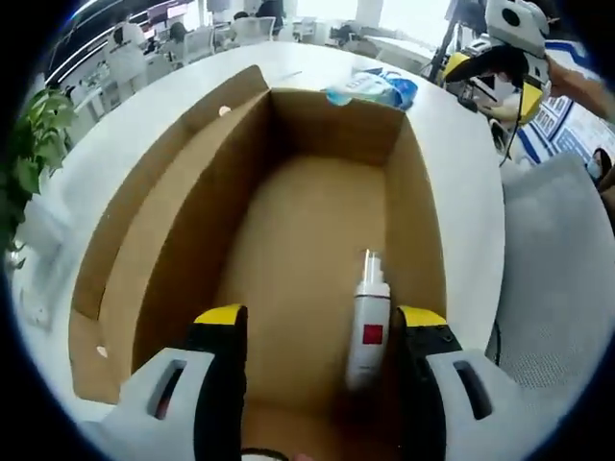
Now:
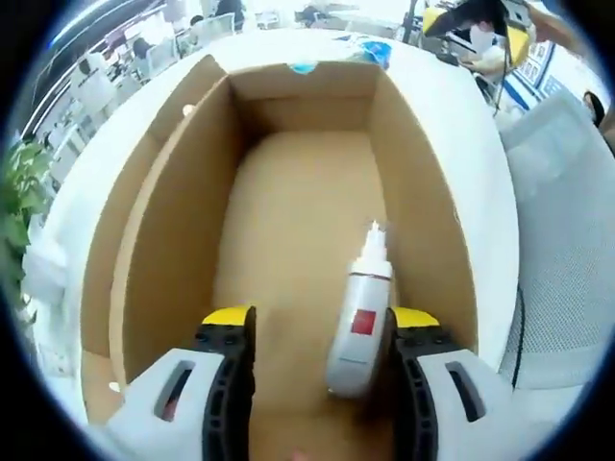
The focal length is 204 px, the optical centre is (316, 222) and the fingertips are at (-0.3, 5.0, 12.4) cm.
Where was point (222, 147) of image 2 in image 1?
[253, 156]
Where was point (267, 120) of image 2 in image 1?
[296, 138]
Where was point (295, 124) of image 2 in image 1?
[321, 148]
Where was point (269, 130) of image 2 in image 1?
[296, 148]
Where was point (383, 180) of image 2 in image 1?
[389, 217]
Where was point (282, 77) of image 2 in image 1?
[317, 103]
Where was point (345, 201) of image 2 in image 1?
[352, 230]
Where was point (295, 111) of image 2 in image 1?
[323, 136]
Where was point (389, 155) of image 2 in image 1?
[398, 196]
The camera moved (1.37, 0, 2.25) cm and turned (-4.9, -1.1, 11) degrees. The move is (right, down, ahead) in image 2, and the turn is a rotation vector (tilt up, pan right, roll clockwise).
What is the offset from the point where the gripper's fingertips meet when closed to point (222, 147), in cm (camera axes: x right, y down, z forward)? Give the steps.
In image 1: (253, 156)
Lens distortion: too large to triangulate
Depth by eye ≈ 16.7 cm
Right of the camera ≈ -8.8 cm
Down from the camera ≈ -7.1 cm
Offset = (right, down, depth) - fingertips = (-8.8, -7.1, 16.7) - (-0.3, 5.0, 12.4) = (-8.5, -12.1, 4.3) cm
Between the fingers? no
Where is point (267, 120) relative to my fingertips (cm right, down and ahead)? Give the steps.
In image 1: (296, 138)
Lens distortion: too large to triangulate
Depth by eye ≈ 20.3 cm
Right of the camera ≈ -5.4 cm
Down from the camera ≈ -11.4 cm
Offset = (right, down, depth) - fingertips = (-5.4, -11.4, 20.3) - (-0.3, 5.0, 12.4) = (-5.1, -16.4, 7.9) cm
Between the fingers? no
